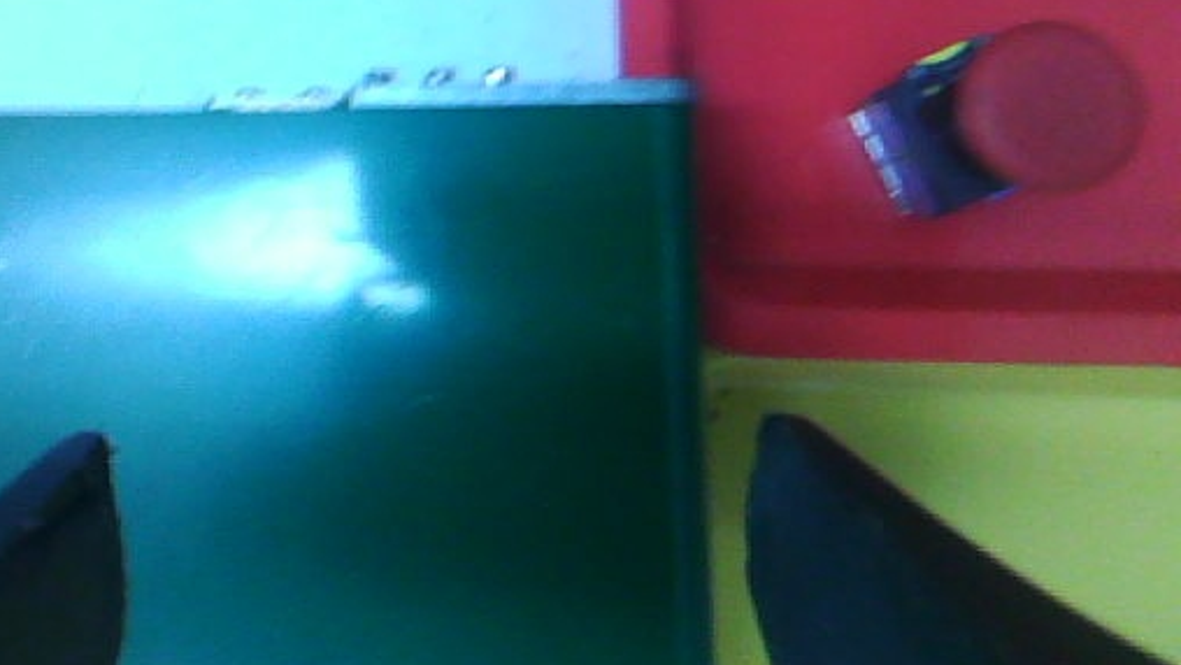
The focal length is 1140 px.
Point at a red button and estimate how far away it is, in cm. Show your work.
Location: (1049, 105)
Edge pixels: (988, 44), (1114, 170)
Apparent size = √((1114 - 988)² + (170 - 44)²) = 178 px
Actual size ≈ 3.8 cm
Depth = focal length · actual size / apparent size = 1140 · 3.8 / 178 = 24.3 cm
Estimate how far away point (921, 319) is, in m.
0.293
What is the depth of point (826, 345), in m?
0.293
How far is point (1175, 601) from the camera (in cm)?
31.6
